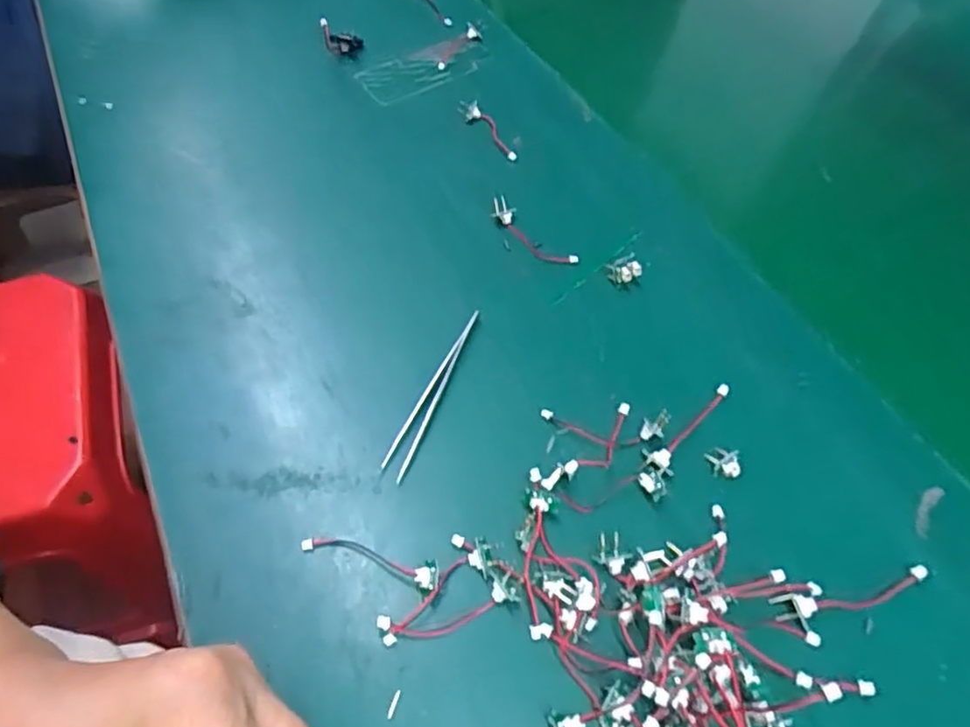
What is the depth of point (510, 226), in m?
0.38
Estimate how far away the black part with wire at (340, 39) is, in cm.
47.6
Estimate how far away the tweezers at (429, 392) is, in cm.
32.3
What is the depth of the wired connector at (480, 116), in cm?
43.3
